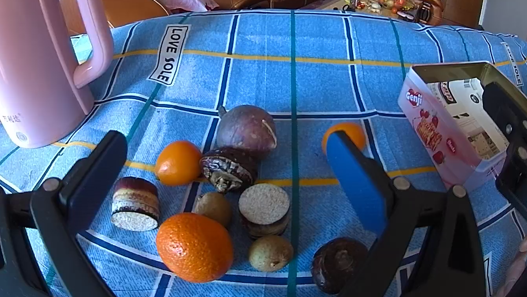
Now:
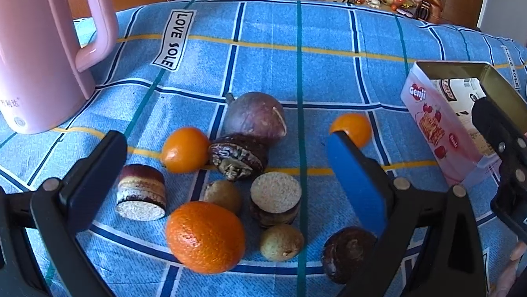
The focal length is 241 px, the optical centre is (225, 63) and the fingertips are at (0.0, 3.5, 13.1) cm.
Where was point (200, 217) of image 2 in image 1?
[187, 227]
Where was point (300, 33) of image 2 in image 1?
[293, 43]
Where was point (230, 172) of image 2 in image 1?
[220, 184]
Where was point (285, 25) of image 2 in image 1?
[279, 36]
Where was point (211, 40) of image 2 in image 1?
[205, 54]
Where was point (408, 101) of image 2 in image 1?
[405, 106]
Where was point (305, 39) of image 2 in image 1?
[299, 50]
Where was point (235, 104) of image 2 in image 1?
[225, 118]
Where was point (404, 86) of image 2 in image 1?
[401, 91]
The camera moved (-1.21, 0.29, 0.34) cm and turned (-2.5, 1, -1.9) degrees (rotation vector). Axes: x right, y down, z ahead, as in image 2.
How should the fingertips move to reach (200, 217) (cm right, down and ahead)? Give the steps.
Match in image 1: (187, 227)
Lens distortion: too large to triangulate
Estimated depth: about 10.3 cm
Right of the camera: about -1.3 cm
Down from the camera: about 7.7 cm
From the fingertips = (right, down, depth) - fingertips = (-1.3, 7.7, 10.3) - (0.0, 3.5, 13.1) = (-1.3, 4.2, -2.8) cm
If I closed now, would that point be between the fingertips? no
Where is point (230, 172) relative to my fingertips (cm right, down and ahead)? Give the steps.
Match in image 1: (220, 184)
Lens distortion: significant, but it mostly cancels in the depth
With the camera's turn undone = (220, 184) rotated by (2.5, -1, 1.9) degrees = (212, 171)
Shift in x = 212 - 230 = -18 px
Pixels from centre = 212 - 225 = -13 px
Depth = (focal length * move right - pixels from centre * move ahead) / shift = (241 * (-1.21) - (-13) * 0.34) / (-18) = (-291.61 - (-4.42)) / (-18) = -287.19 / (-18) = 16.0 cm
Right of the camera: about 0.3 cm
Down from the camera: about 7.8 cm
From the fingertips = (right, down, depth) - fingertips = (0.3, 7.8, 16.0) - (0.0, 3.5, 13.1) = (0.3, 4.3, 2.9) cm
If I closed now, would that point be between the fingertips? no
